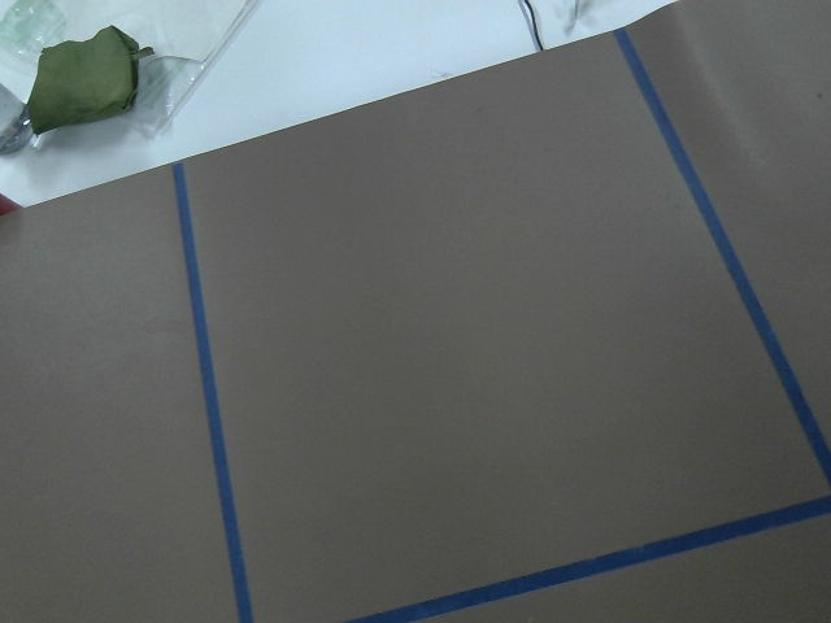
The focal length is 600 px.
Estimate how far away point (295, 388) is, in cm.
42.8
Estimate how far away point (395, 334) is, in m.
0.43
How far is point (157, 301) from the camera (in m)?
0.46
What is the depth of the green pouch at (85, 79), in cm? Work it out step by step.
Real size ≈ 10.8 cm
Opposite edges: (30, 98), (136, 62)
Size in the image = sqrt((136 - 30)^2 + (98 - 62)^2) = 112 px
Depth = focal length * real size / size in the image = 600 * 10.8 / 112 = 57.9 cm
